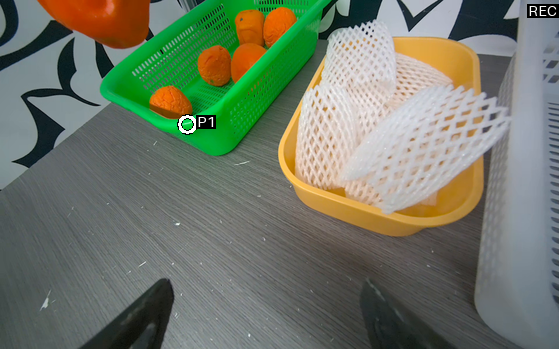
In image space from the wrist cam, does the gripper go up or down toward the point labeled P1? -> up
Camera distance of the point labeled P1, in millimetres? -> 209
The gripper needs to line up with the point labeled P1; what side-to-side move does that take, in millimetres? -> left 89
